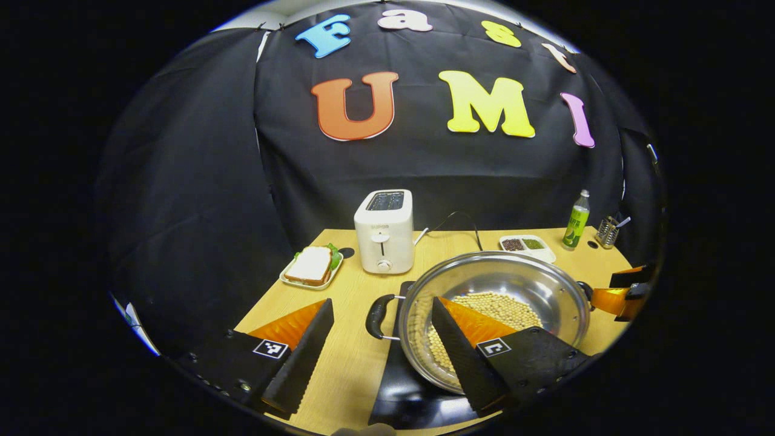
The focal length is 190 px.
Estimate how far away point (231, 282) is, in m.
0.49
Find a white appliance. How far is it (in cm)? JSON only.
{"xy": [383, 214], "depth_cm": 40.3}
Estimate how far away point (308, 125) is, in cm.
57.7
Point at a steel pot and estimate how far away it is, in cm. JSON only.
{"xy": [510, 273], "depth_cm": 27.5}
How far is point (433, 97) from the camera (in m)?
0.50
